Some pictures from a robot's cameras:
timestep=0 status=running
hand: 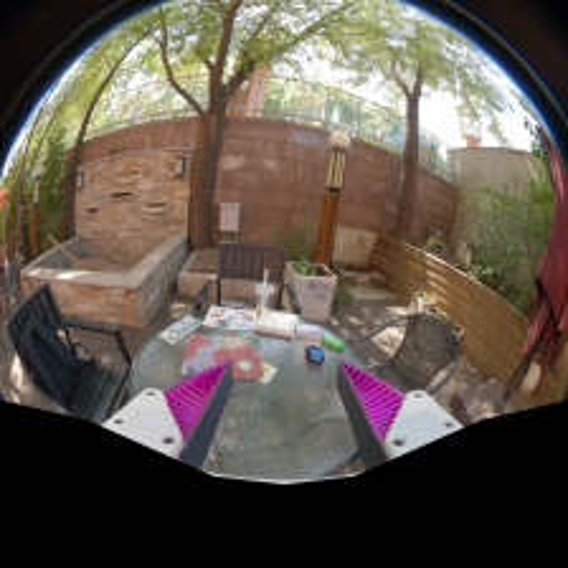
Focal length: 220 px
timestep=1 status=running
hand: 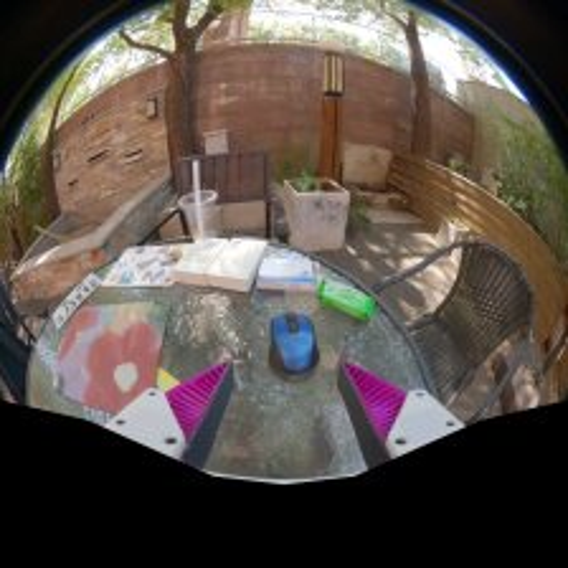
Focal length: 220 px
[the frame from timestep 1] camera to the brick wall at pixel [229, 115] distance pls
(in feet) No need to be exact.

Approx. 8 ft.

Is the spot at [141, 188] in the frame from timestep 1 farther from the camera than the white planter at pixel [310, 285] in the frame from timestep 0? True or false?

True.

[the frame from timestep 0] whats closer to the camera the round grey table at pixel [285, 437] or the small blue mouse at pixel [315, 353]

The round grey table.

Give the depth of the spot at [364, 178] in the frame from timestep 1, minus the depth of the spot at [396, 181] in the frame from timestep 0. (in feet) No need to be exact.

-2 ft.

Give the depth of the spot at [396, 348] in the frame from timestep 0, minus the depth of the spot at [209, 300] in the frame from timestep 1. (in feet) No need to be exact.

6 ft.

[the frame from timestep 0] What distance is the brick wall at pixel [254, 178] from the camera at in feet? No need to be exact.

Approx. 11 ft.

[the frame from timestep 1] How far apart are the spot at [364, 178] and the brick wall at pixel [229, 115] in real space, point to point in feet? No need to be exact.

Approx. 7 ft.

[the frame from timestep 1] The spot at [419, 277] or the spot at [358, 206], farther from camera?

The spot at [358, 206].

